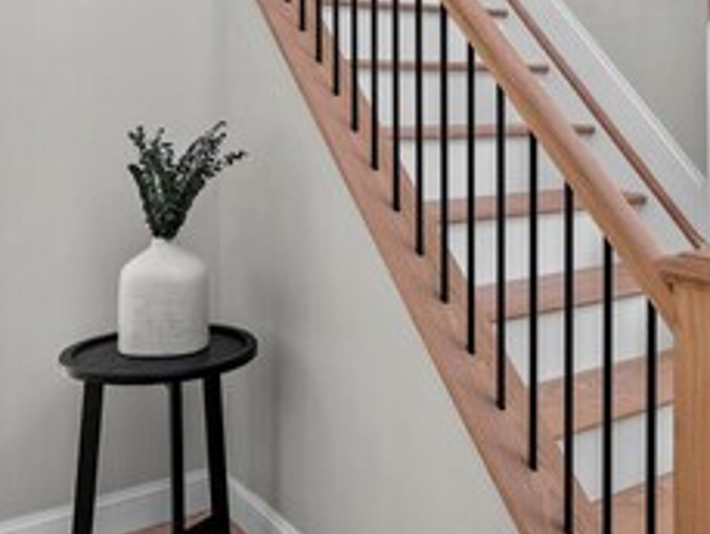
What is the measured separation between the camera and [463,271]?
250 cm

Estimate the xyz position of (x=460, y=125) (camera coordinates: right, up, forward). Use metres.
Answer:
(0.35, 0.46, 2.98)

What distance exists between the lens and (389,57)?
3147 millimetres

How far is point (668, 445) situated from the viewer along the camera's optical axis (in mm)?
2330

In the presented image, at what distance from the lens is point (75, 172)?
291cm

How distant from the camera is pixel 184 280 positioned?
104 inches

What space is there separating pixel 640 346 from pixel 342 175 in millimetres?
1028

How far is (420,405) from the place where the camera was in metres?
2.18

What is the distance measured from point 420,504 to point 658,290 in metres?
0.90

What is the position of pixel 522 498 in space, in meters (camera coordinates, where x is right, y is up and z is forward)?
(0.34, -0.44, 1.89)

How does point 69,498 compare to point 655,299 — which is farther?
point 69,498

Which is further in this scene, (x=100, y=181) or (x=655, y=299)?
(x=100, y=181)

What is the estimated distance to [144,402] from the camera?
3.13 meters

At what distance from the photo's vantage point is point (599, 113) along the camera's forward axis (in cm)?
313

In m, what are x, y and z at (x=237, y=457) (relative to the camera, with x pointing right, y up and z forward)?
(-0.35, -0.58, 3.17)

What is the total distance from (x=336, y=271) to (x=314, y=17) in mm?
730

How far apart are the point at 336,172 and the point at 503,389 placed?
2.48 feet

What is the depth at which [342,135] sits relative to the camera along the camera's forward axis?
244 cm

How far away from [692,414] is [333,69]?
4.67ft

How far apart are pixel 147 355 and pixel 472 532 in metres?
1.04
